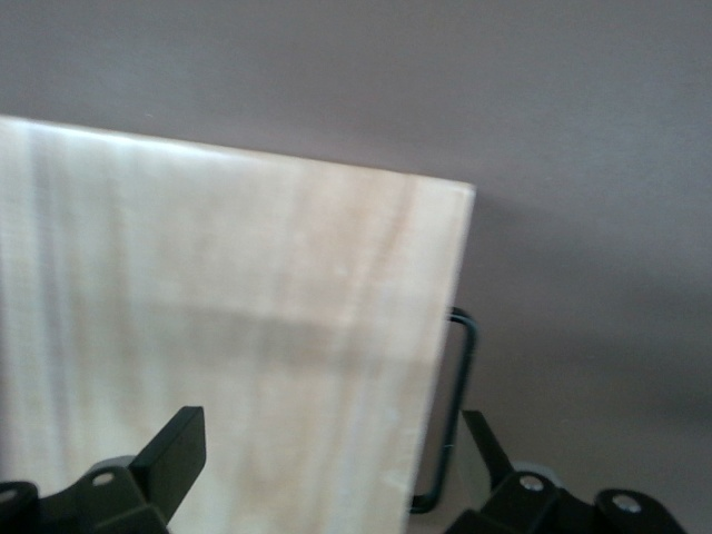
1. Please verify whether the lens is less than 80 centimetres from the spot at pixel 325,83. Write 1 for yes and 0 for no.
1
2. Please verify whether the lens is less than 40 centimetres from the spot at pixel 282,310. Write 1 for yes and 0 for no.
1
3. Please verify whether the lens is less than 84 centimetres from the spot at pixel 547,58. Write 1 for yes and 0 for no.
1
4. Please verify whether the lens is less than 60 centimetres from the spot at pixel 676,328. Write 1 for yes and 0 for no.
1
